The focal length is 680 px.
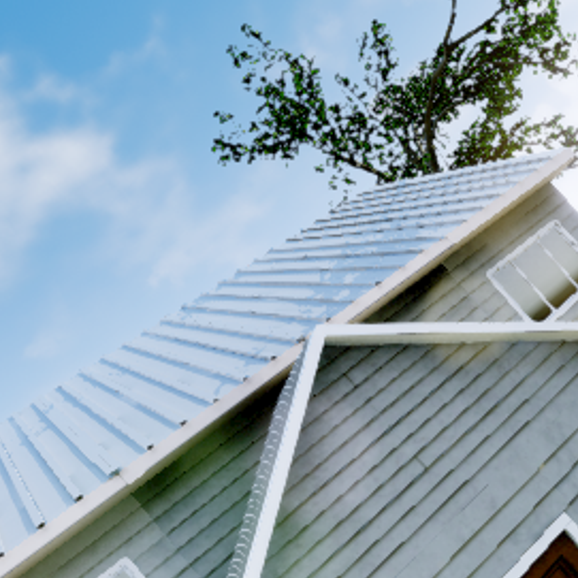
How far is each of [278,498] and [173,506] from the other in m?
3.45

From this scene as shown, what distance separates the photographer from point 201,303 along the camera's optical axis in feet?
49.8

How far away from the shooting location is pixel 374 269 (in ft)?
36.4

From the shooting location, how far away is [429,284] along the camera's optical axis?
36.5ft

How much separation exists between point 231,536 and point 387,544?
3.29 meters

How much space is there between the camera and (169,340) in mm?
13612

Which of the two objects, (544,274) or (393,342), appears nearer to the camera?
(393,342)

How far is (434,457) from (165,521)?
404cm

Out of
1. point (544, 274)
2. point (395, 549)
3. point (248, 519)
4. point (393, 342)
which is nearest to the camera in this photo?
point (395, 549)

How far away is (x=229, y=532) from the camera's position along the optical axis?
9057 millimetres

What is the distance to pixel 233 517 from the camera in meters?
9.14

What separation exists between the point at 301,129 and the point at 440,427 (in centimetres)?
1504

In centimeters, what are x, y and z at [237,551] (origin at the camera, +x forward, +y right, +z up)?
(769, -57, -302)

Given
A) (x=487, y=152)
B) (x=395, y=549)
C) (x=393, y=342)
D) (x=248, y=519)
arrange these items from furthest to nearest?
(x=487, y=152) > (x=248, y=519) > (x=393, y=342) > (x=395, y=549)

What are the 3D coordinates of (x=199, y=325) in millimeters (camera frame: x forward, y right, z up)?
(13287, -1593, -758)

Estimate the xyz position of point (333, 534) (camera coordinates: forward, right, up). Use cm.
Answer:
(634, 44, -237)

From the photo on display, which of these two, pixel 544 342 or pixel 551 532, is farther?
pixel 544 342

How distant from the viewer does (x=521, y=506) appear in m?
6.66

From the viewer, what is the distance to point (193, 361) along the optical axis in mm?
11276

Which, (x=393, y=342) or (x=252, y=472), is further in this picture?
(x=252, y=472)

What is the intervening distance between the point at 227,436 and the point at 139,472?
54.3 inches

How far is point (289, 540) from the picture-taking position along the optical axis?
20.6 ft

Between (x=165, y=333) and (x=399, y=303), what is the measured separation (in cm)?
525
